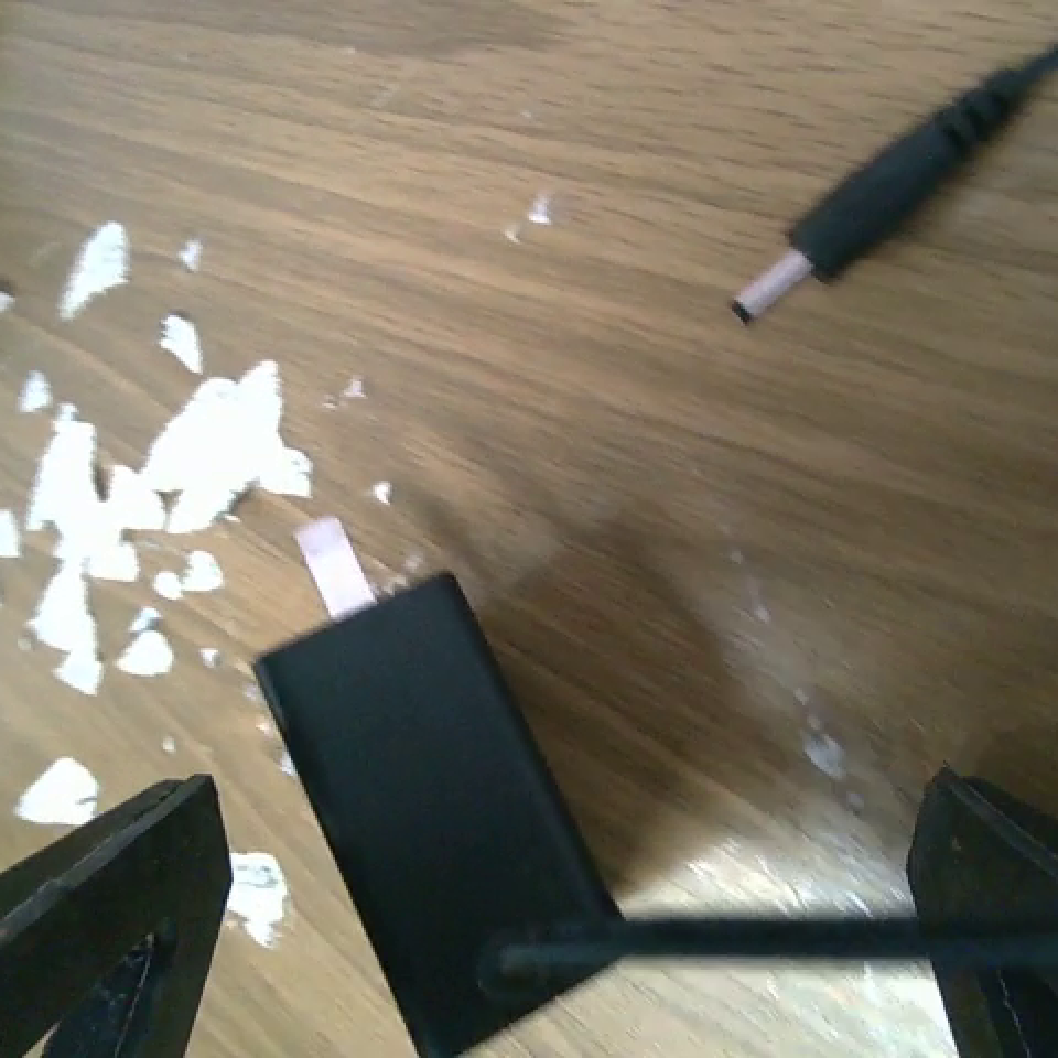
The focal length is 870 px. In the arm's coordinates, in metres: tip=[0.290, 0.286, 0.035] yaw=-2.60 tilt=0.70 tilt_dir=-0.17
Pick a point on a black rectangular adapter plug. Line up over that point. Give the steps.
Black rectangular adapter plug: pixel (437, 805)
Going straight down, the gripper lands at: (572, 828)
Gap right in the picture ≈ -0.014 m
Gap up in the picture ≈ 0.002 m
Picture right, in the arm's axes = (cos(yaw), sin(yaw)) = (cos(-2.60), sin(-2.60)) = (-0.857, -0.516)
Picture up, in the arm's axes = (-sin(yaw), cos(yaw)) = (0.516, -0.857)
Move = gap right × picture right + gap up × picture up = -0.014 × (-0.857, -0.516) + 0.002 × (0.516, -0.857) = (0.013, 0.006) m
Target = tip + move = (0.290, 0.286) + (0.013, 0.006) = (0.303, 0.292) m
Length of the move = √(0.013² + 0.006²) = 0.014 m
Lined up before moving (within 0.02 m)? 0.014 < 0.02, so yes
